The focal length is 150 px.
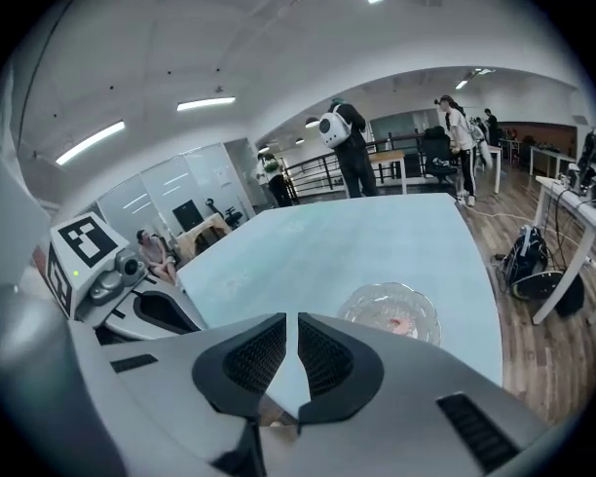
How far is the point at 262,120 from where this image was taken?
3286mm

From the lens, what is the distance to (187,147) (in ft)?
8.806

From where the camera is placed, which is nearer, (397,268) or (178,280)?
(397,268)

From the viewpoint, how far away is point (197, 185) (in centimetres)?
298.9

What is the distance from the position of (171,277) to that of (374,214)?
2.914 metres

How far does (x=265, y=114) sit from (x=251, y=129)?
29.56 inches

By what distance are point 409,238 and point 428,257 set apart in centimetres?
8.6

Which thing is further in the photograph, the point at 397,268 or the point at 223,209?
the point at 223,209

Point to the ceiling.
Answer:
(180, 49)

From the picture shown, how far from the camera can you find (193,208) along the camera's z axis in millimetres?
2361

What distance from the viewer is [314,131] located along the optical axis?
430.7 centimetres

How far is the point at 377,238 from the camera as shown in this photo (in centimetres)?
39.0

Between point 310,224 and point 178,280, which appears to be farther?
point 178,280

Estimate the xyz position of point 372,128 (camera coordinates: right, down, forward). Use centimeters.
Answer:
(340.6, -504.7, 538.4)

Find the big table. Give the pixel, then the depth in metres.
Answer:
(376, 244), 0.370 metres

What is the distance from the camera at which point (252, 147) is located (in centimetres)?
395.3

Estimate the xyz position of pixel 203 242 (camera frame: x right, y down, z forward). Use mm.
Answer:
(-2074, 92, 2876)

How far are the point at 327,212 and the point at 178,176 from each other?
3721 mm

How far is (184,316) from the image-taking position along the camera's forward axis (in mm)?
120
